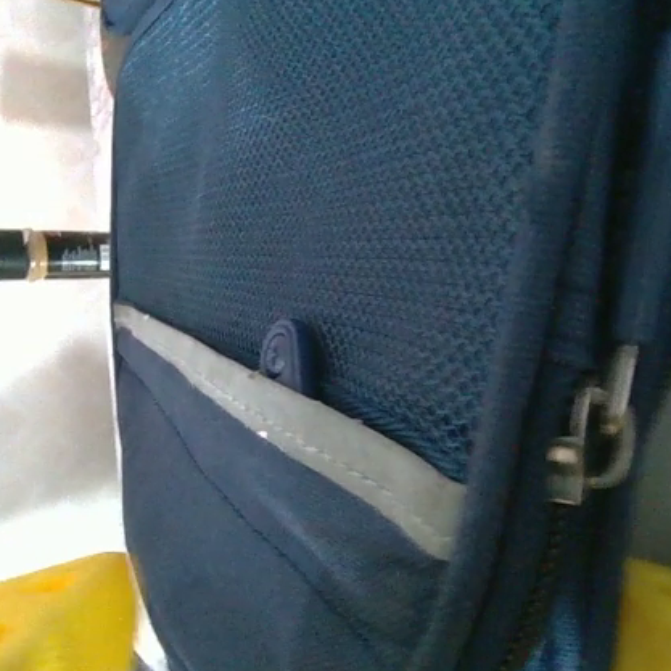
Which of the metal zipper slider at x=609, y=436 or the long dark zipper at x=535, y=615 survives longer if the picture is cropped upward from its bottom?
the metal zipper slider

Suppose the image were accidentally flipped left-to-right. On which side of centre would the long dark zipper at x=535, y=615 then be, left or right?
left

